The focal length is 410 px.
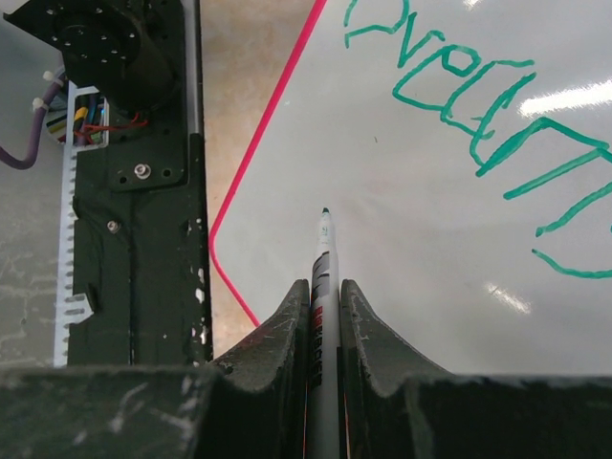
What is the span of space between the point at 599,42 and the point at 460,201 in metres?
0.074

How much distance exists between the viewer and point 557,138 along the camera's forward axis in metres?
0.141

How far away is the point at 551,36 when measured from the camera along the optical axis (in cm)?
13.5

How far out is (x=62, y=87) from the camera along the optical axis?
425mm

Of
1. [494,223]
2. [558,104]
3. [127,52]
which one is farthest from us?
[127,52]

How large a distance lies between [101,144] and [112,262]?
0.114 metres

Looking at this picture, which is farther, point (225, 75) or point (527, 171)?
point (225, 75)

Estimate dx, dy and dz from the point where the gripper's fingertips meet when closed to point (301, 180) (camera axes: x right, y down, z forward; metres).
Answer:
(-0.011, -0.050, 0.091)

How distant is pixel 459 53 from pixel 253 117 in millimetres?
251

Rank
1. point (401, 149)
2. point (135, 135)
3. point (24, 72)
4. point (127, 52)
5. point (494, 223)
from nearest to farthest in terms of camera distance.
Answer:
point (494, 223) → point (401, 149) → point (127, 52) → point (135, 135) → point (24, 72)

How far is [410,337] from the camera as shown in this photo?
215 mm

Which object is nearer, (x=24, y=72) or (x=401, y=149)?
(x=401, y=149)

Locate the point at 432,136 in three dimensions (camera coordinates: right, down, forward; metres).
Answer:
(0.055, -0.040, 0.175)

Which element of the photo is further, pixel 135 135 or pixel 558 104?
pixel 135 135

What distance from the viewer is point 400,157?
0.189 m

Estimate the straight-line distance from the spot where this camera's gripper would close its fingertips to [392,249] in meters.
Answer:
0.070

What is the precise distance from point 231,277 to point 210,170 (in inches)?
4.37

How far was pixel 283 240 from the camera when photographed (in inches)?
10.45

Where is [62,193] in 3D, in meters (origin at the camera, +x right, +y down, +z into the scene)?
(-0.218, -0.032, 0.390)

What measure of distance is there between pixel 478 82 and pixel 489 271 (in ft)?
0.258

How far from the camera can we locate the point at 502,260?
0.553 ft

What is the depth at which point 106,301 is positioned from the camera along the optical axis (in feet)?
1.161

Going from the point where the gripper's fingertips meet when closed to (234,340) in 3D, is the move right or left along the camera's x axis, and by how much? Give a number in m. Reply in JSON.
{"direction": "left", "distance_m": 0.064}

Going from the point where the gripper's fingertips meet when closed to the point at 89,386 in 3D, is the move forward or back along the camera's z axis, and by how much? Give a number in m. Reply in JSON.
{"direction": "back", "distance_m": 0.115}

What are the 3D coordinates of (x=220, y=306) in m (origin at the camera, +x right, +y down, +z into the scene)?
(-0.069, 0.063, 0.344)

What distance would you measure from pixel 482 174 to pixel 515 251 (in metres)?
0.034

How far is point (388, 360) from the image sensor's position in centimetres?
7.5
